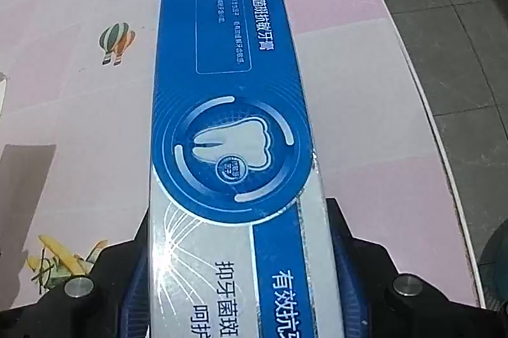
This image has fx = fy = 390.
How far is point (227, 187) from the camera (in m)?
0.10
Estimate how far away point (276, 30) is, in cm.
12.5
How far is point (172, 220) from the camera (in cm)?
9.5
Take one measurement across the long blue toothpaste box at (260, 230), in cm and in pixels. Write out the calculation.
True size: about 4.4 cm
Edge pixels: (150, 240), (327, 225)
Apparent size = sqrt((327 - 150)^2 + (240 - 225)^2) = 178 px
